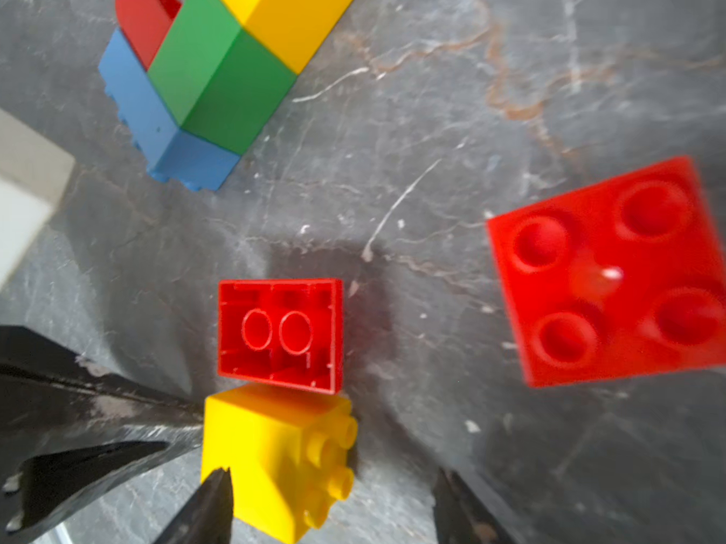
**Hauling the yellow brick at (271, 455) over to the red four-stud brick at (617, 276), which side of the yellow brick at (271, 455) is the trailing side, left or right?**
Left

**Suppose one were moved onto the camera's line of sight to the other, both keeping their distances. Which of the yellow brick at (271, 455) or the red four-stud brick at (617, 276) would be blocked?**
The yellow brick

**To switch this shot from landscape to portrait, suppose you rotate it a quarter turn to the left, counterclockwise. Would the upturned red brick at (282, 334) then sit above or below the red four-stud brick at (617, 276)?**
Below

